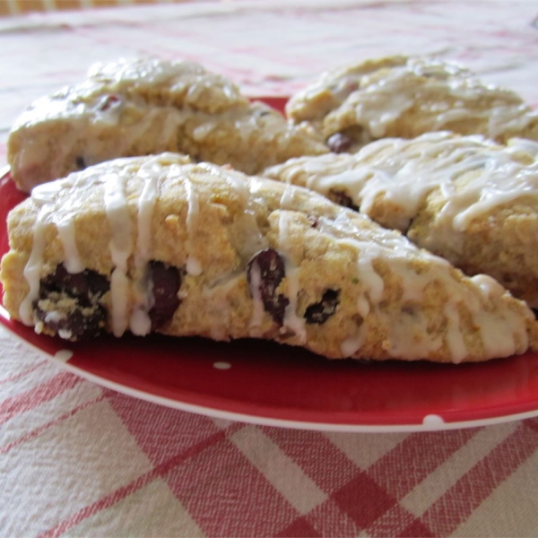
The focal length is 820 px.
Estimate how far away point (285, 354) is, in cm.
18.3
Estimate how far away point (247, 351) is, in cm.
18.3
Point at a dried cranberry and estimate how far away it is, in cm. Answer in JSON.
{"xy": [269, 282], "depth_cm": 17.8}
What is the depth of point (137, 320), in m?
0.18
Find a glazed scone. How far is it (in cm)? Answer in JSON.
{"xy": [150, 123], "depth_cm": 24.4}
